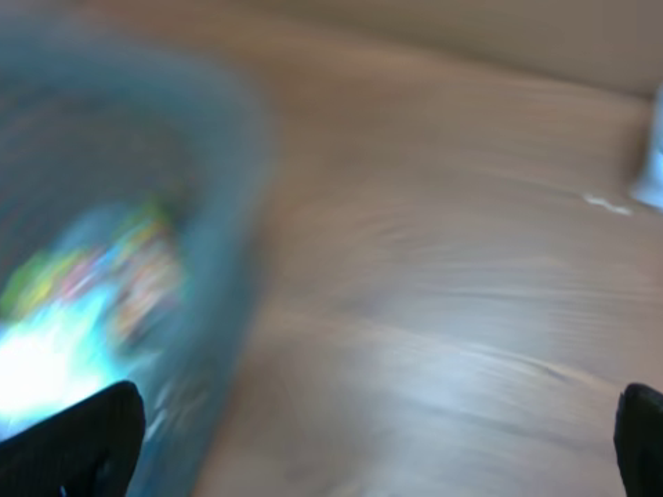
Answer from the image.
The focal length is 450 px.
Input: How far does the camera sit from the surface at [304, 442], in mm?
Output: 458
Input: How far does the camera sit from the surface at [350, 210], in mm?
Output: 536
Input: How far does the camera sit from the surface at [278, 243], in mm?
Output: 527
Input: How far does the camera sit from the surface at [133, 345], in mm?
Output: 464
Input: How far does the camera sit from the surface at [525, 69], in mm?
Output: 588
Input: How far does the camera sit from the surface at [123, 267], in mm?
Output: 473
